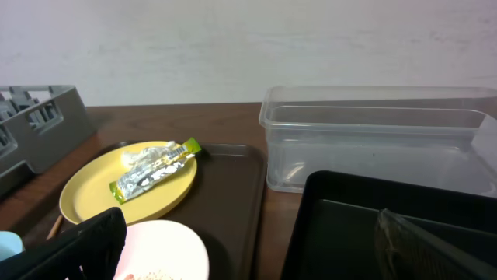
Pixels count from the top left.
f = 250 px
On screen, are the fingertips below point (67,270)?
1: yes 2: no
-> 2
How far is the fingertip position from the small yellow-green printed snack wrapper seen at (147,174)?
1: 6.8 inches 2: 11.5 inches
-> 2
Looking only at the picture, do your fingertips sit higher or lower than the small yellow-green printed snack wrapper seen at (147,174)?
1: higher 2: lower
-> 2
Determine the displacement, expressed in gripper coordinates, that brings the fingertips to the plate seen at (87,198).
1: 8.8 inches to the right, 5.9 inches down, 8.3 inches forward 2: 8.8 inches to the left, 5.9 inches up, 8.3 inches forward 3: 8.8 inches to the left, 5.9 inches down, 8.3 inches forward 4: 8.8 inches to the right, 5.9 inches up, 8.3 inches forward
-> 3
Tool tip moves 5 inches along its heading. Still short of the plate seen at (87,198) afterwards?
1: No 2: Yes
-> 2
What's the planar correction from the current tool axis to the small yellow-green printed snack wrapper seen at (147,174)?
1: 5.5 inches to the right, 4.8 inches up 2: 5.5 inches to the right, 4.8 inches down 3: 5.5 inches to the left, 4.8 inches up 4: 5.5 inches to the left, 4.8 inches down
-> 4
